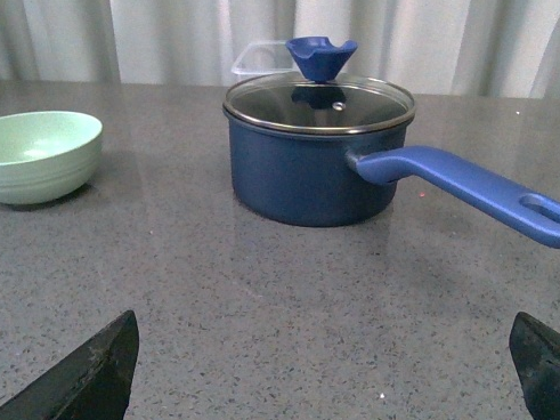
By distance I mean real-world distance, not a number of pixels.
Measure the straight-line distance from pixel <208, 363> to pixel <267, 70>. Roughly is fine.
Around 62 cm.
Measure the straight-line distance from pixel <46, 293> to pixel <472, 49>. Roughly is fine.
Around 72 cm.
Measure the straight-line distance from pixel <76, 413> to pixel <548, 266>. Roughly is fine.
Around 37 cm.
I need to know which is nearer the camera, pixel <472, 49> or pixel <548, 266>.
Pixel <548, 266>.
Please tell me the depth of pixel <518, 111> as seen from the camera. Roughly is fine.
Around 70 cm.
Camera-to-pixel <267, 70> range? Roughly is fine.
Around 78 cm.
